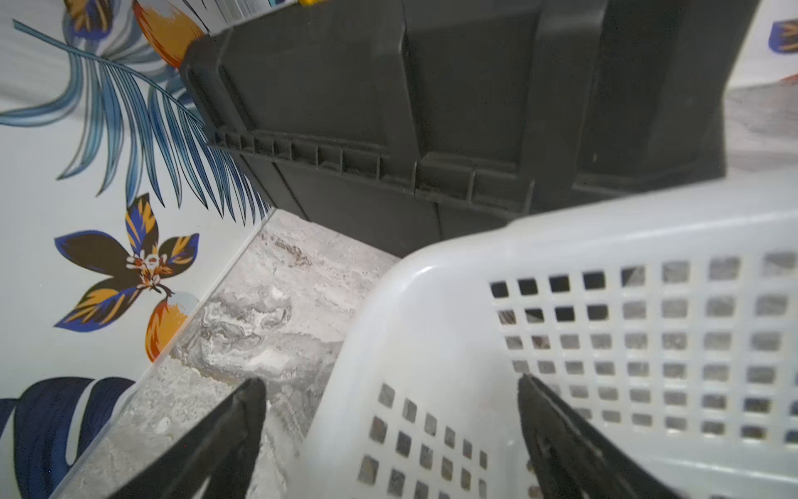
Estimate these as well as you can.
[request] What's the along-axis gap between the gripper tips and the white perforated basket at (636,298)? Reply in plain English.
[reply] Roughly 1.2 centimeters.
[request] in the cam frame, jaws up or down toward the white perforated basket
Reply in plain English.
[reply] It has to go up to point at the white perforated basket.
[request] to reach the white perforated basket do the jaws go right? Reply YES or NO.
[reply] YES
